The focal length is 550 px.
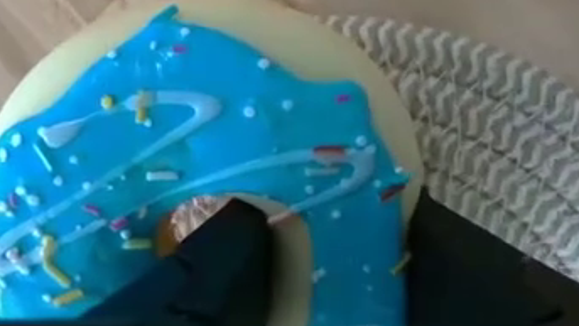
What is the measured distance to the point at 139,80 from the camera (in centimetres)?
8.3

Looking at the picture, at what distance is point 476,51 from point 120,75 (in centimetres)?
7.8

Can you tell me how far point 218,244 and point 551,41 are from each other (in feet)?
0.28

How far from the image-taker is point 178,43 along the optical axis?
8.2cm

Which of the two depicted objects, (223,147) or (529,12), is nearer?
(223,147)

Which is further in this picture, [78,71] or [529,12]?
[529,12]

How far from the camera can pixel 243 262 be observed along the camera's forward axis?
0.241ft

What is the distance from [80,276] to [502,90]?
0.09 meters

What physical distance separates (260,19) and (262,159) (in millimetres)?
22

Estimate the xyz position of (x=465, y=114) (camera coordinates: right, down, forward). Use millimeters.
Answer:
(39, -11, 121)

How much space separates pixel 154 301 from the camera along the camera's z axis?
0.06 meters

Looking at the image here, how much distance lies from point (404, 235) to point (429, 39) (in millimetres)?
51

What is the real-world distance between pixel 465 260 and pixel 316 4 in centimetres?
7.4

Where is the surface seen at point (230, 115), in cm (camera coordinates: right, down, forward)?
(-0.9, -0.7, 8.3)

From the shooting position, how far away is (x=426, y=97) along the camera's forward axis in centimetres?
12.2

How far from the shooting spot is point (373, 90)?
0.286ft

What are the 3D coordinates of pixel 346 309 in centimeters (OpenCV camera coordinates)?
(0.9, 2.4, 9.2)

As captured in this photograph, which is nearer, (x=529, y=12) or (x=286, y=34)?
(x=286, y=34)

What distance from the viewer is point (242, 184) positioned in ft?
0.28

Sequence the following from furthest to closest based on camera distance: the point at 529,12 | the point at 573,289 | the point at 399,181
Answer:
the point at 529,12 → the point at 399,181 → the point at 573,289

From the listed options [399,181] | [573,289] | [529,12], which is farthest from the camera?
[529,12]

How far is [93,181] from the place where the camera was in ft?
0.28

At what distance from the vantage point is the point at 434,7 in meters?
0.12
